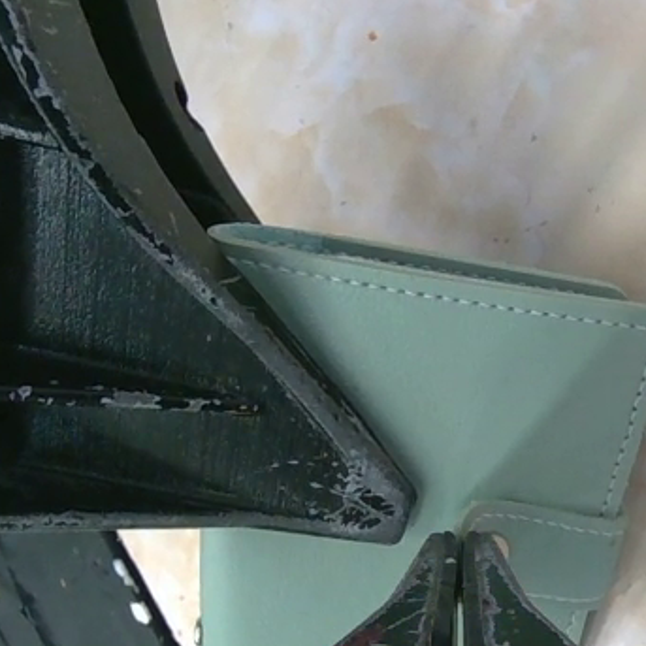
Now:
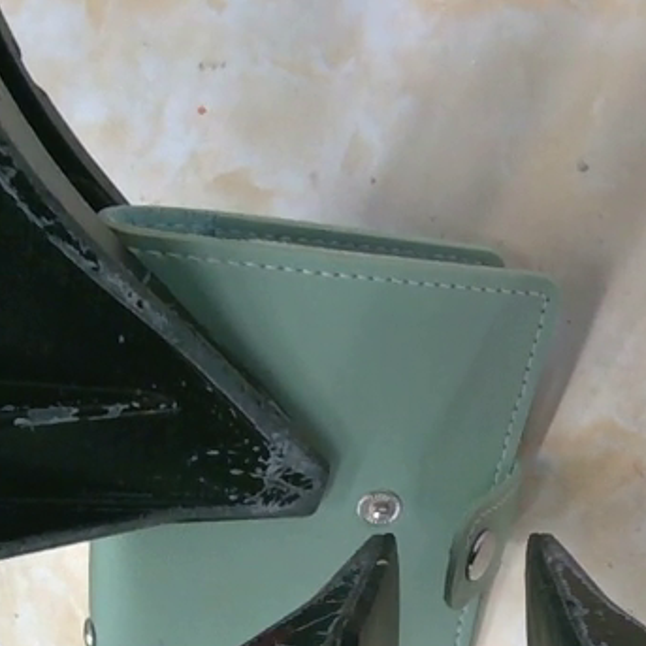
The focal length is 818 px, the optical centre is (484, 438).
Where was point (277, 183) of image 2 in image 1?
[435, 125]
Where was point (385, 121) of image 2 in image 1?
[557, 74]
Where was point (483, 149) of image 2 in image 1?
out of view
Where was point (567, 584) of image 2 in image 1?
on the gripper
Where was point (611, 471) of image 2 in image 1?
out of view
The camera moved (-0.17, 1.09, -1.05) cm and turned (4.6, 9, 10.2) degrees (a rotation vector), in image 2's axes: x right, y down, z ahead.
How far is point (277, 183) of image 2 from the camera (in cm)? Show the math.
In image 1: (435, 125)
Lens distortion: small
With the camera's turn undone = (435, 125) rotated by (-4.6, -9, -10.2) degrees = (258, 216)
Disparity in y = 216 − 183 = 33 px
Pixels from centre = 216 − 438 = -222 px
Depth = (focal length × move down − pixels from centre × move ahead) ÷ disparity = (818 × 1.09 − (-222) × (-1.05)) ÷ 33 = (891.62 − 233.1) ÷ 33 = 658.52 ÷ 33 = 20.0 cm
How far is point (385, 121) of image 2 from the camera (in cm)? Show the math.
In image 1: (557, 74)
Lens distortion: small
With the camera's turn undone = (557, 74) rotated by (-4.6, -9, -10.2) degrees = (370, 153)
Disparity in y = 153 − 121 = 32 px
Pixels from centre = 153 − 438 = -285 px
Depth = (focal length × move down − pixels from centre × move ahead) ÷ disparity = (818 × 1.09 − (-285) × (-1.05)) ÷ 32 = (891.62 − 299.25) ÷ 32 = 592.37 ÷ 32 = 18.5 cm
